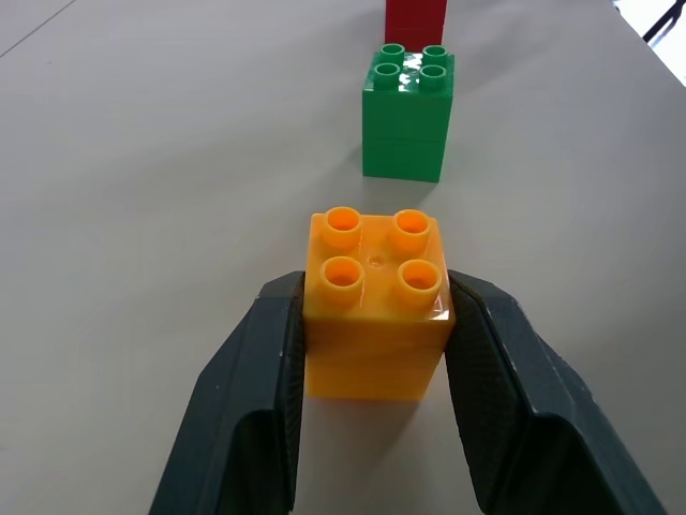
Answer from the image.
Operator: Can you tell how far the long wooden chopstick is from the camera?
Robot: can't see any long wooden chopstick
Operator: Please tell me the depth of the green cube as seen from the camera.
Robot: 6.0 in
